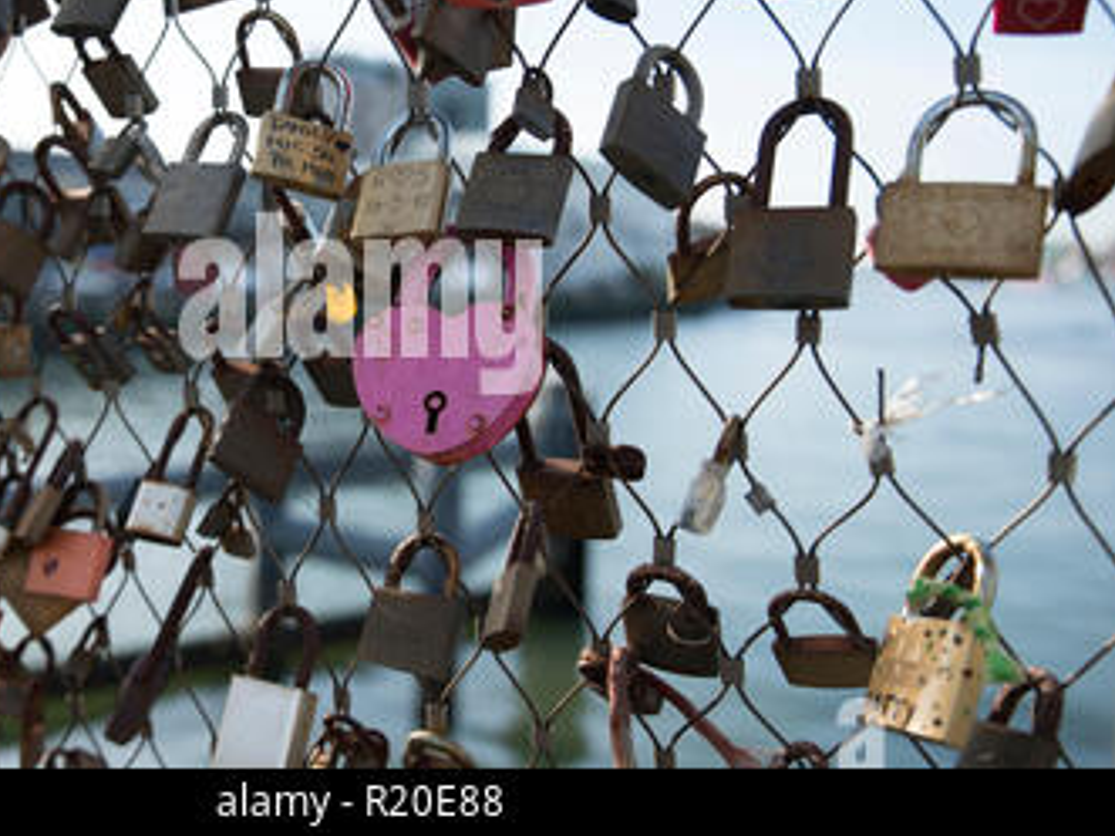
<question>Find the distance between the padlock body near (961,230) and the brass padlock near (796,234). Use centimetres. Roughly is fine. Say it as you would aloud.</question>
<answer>Five centimetres.</answer>
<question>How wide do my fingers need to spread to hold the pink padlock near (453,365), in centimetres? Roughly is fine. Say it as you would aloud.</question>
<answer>Six centimetres.</answer>
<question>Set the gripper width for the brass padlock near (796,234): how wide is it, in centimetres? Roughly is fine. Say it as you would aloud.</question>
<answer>Four centimetres.</answer>
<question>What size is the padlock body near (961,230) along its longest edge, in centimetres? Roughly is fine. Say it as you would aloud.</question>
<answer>Five centimetres.</answer>
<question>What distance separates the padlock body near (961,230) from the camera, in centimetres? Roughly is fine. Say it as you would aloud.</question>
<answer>Sixty-five centimetres.</answer>
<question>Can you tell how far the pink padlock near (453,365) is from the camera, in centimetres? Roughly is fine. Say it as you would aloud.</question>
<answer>Seventy-four centimetres.</answer>
